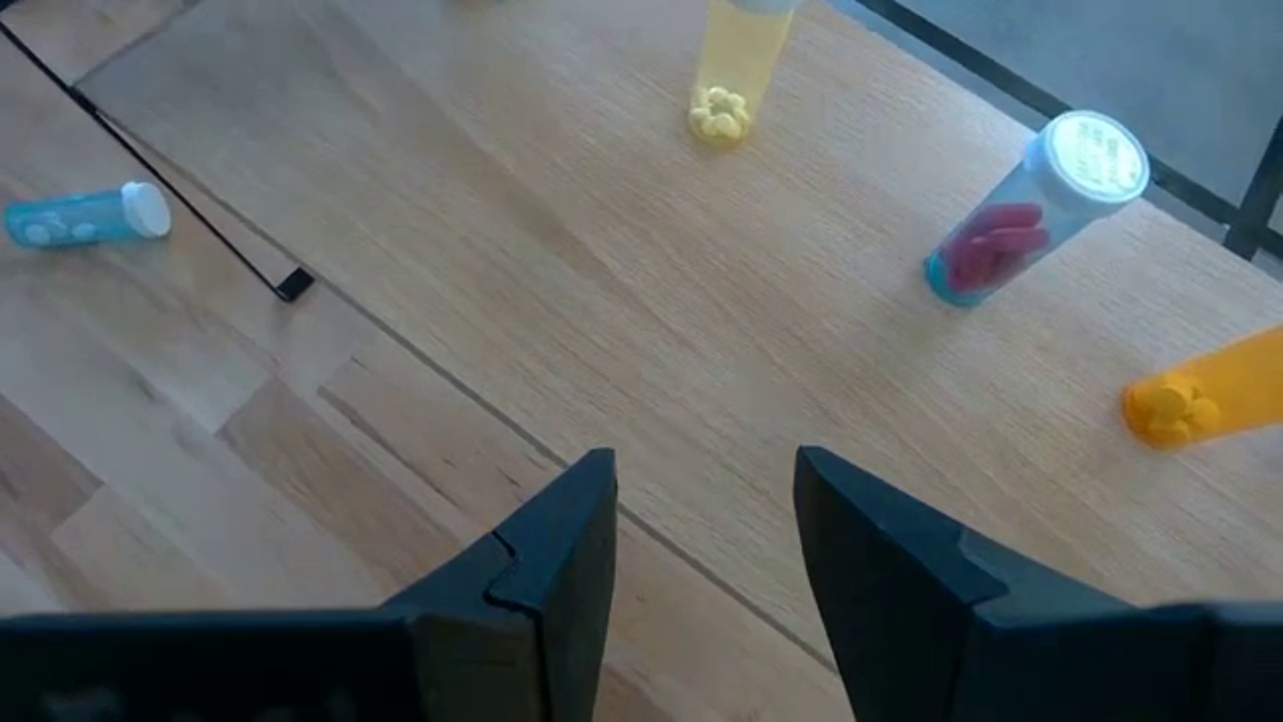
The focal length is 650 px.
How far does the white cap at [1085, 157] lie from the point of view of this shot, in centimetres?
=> That's 15.0 cm.
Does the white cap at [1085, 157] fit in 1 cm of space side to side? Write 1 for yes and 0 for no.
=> 0
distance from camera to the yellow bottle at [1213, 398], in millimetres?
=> Roughly 174 mm from the viewpoint.
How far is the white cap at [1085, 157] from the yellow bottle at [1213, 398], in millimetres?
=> ~80 mm
